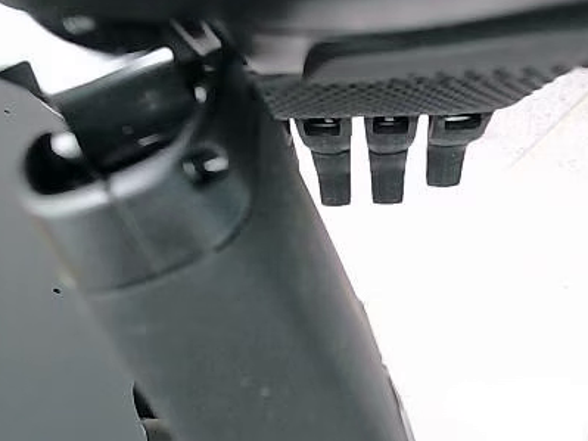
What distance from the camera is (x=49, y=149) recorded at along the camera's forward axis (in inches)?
2.16

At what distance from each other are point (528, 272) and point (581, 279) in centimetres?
5.3

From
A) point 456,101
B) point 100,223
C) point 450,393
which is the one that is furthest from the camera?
point 450,393

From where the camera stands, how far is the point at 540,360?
1.479ft

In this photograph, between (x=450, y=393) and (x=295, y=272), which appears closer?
(x=295, y=272)

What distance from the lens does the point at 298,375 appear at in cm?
5.8

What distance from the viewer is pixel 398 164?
17.0 centimetres

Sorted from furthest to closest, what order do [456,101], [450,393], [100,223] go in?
1. [450,393]
2. [456,101]
3. [100,223]

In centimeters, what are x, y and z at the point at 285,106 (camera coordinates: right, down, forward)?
(-0.1, -2.3, 9.3)

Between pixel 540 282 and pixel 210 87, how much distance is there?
0.513 metres

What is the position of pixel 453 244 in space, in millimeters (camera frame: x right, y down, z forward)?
(198, 29, 530)

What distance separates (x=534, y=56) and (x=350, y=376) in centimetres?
5.2

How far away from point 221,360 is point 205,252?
1.5cm

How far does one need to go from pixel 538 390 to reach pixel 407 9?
1.670ft

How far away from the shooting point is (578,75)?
1.707 feet

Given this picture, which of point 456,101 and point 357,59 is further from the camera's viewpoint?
point 456,101

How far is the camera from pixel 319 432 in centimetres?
6.1

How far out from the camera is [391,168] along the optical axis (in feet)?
0.566

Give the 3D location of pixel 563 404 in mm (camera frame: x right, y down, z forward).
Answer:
(282, 192, 430)

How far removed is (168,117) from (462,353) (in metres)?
0.510

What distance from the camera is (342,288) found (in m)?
0.062

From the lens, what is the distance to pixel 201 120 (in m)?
0.051

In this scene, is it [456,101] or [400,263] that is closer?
[456,101]
